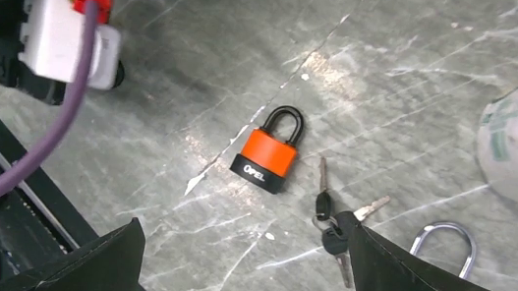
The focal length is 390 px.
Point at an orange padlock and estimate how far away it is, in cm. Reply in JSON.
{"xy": [264, 160], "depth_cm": 32.1}
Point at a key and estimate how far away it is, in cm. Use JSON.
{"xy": [323, 200], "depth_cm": 32.3}
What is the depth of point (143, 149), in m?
0.38
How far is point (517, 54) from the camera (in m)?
0.29
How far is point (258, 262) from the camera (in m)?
0.35
